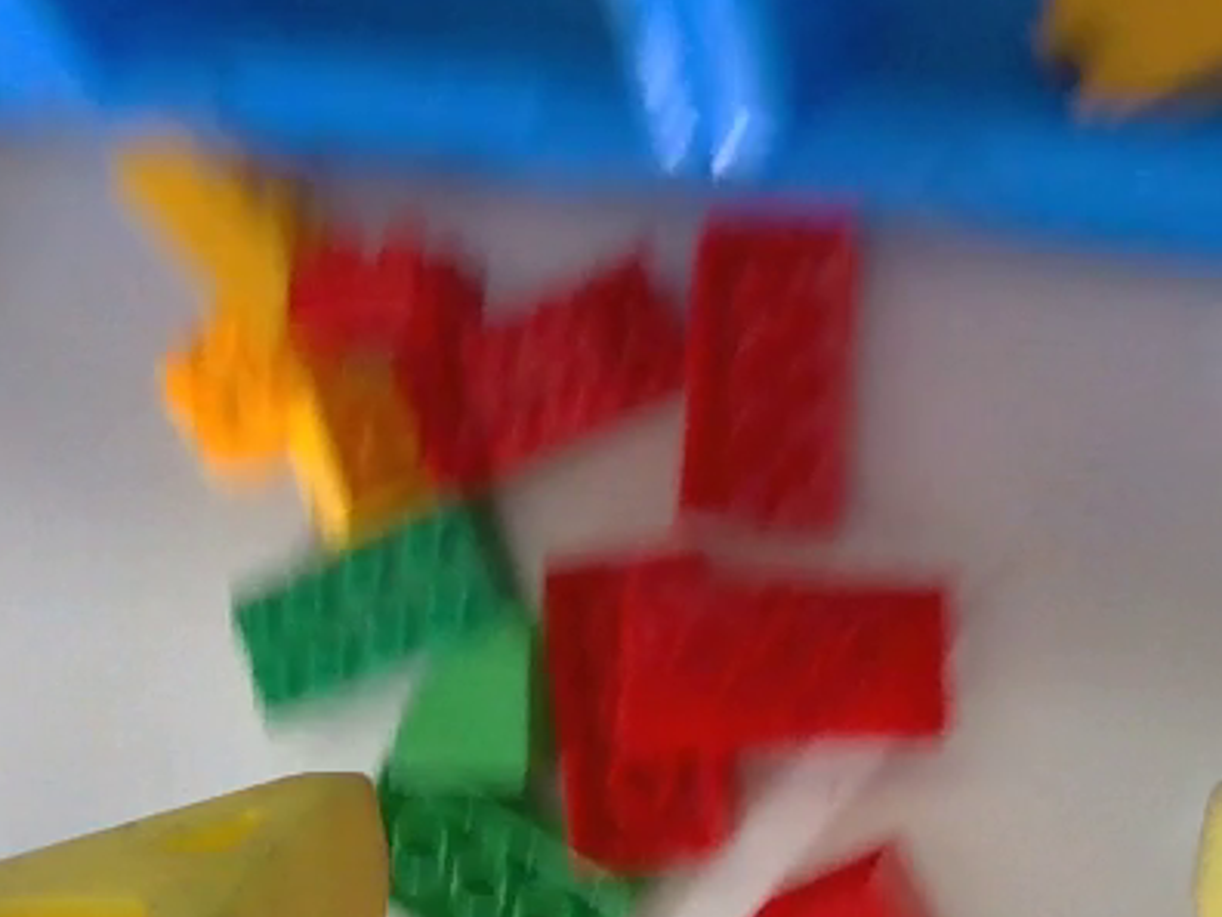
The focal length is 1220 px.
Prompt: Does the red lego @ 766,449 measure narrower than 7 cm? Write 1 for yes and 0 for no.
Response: 1

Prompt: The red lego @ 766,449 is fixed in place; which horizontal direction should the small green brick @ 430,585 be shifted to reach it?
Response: right

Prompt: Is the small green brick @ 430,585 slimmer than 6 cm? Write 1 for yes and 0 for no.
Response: 1

